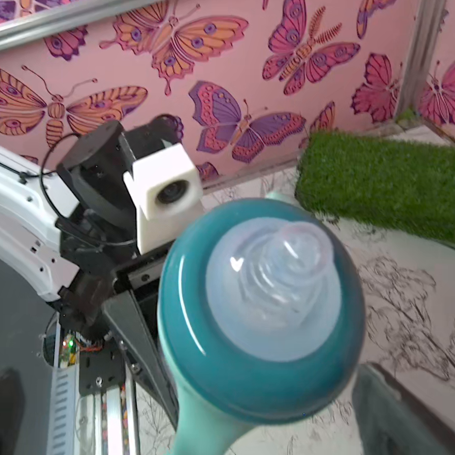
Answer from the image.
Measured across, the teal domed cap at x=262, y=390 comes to 6.1 cm.
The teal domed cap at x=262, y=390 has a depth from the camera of 9.3 cm.
